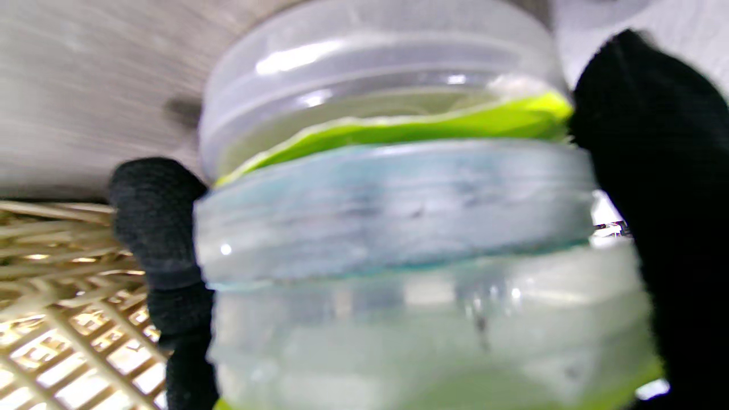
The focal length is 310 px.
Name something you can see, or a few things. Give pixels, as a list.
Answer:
- dishes [398,228]

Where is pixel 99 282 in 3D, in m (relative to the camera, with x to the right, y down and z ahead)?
(-0.087, 0.026, 0.099)

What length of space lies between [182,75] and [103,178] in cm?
6.4

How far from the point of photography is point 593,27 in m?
0.07

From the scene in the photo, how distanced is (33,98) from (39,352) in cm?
7.5

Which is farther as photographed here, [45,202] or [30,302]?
[45,202]

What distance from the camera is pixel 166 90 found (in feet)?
0.22

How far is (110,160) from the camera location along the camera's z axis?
90 mm

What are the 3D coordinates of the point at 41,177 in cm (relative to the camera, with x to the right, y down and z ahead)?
(-9.9, -0.7, 9.2)

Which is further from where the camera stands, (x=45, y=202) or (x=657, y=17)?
(x=45, y=202)

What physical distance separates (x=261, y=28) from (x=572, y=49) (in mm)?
68

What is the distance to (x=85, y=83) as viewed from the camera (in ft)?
0.20

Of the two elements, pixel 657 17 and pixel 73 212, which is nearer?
pixel 657 17

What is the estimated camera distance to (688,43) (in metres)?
0.08

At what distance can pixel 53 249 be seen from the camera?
10.3 centimetres

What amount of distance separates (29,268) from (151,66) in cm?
8.7

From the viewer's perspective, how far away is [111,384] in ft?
0.30

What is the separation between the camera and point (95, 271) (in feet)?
0.34
